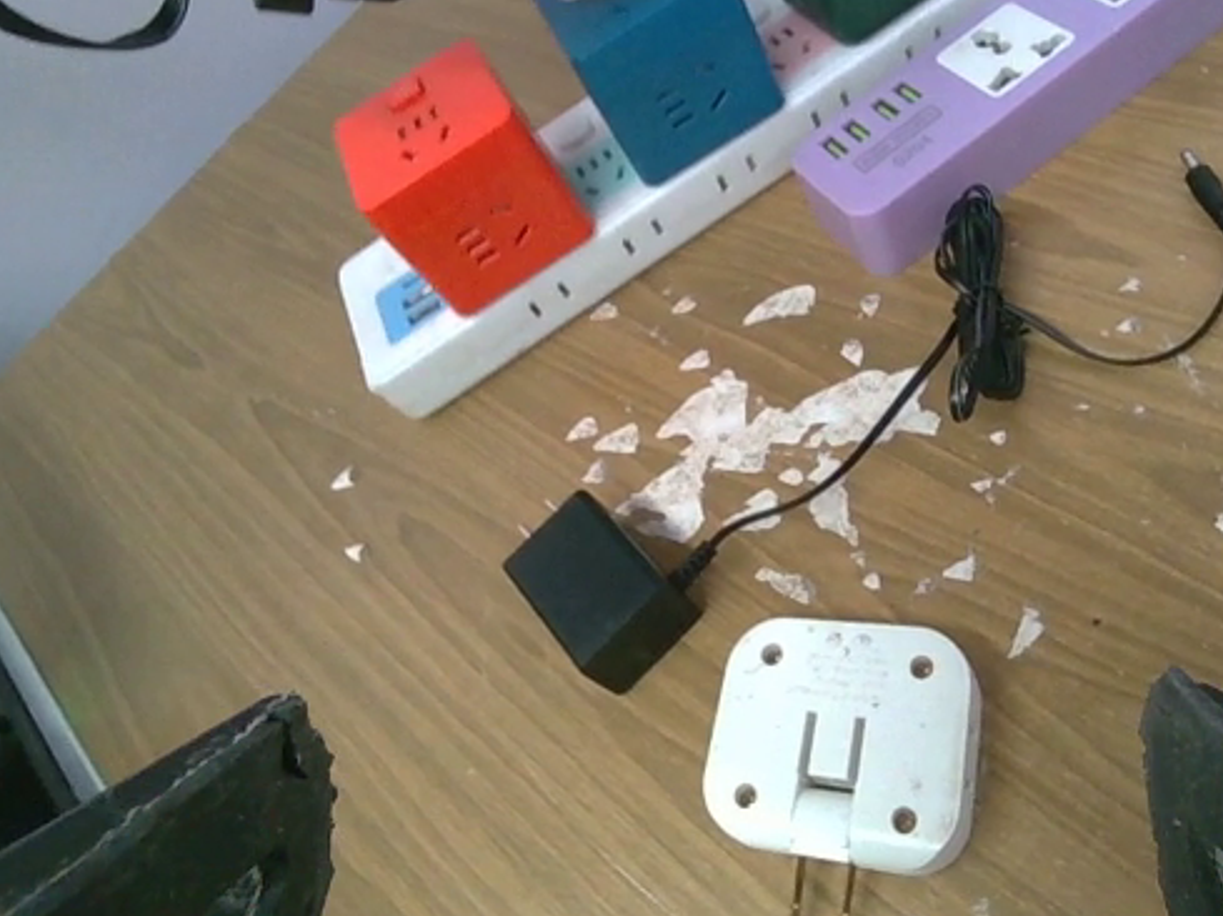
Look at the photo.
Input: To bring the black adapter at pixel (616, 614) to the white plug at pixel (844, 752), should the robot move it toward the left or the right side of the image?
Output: right
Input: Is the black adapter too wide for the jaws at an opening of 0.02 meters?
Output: yes
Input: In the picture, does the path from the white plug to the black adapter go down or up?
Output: up
